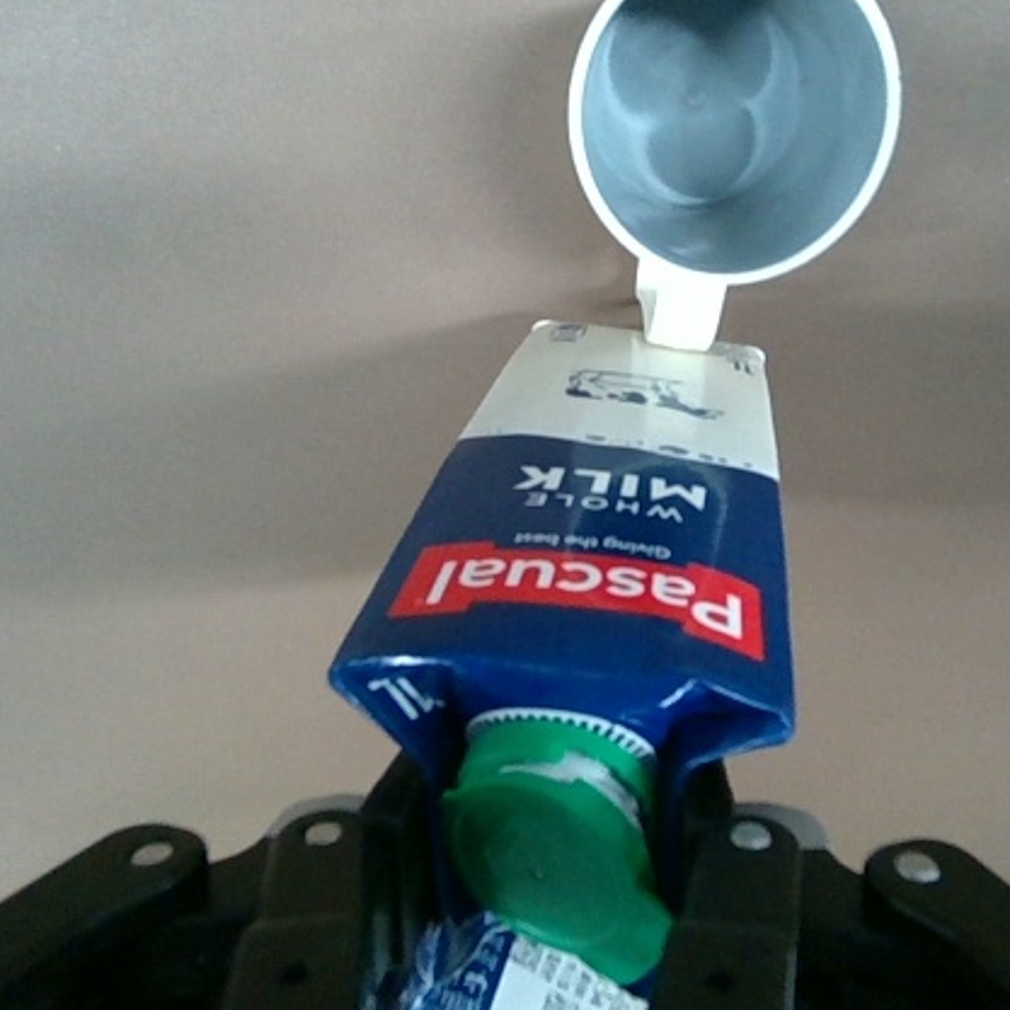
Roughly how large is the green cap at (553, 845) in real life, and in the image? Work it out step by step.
Actual size ≈ 3.3 cm
Edges: (537, 712), (567, 950)
Size in pixels = sqrt((567 - 537)^2 + (950 - 712)^2) = 240 px
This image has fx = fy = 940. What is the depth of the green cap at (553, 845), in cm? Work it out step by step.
Distance = focal length * actual size / size in pixels = 940 * 3.3 / 240 = 12.9 cm
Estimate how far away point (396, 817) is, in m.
0.124
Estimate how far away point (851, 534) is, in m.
0.383
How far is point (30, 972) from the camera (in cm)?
9.0
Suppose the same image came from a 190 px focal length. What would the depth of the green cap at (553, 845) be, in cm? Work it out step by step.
Distance = focal length * actual size / size in pixels = 190 * 3.3 / 240 = 2.6 cm
